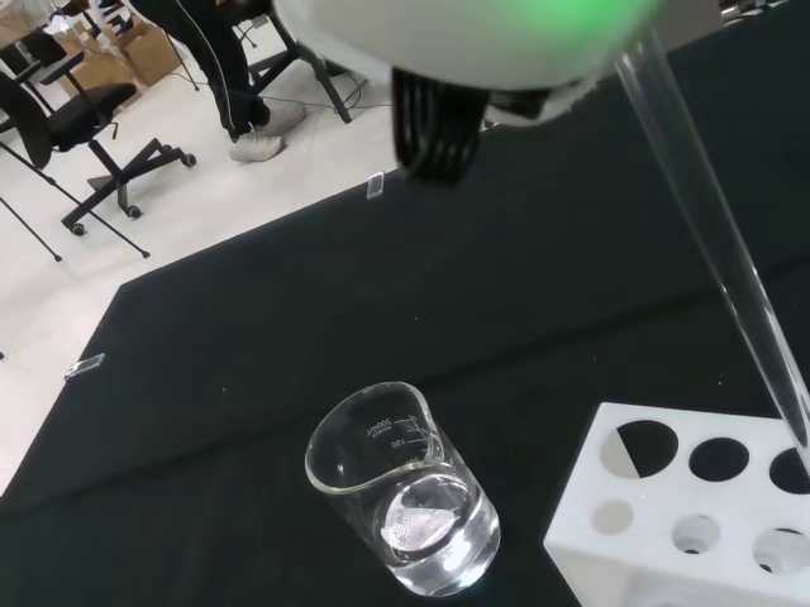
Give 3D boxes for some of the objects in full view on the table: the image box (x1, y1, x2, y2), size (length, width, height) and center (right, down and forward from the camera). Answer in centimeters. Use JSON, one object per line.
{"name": "glass beaker", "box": [305, 382, 500, 597], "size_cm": [6.7, 6.6, 9.8], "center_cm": [0.2, 9.9, 40.0]}

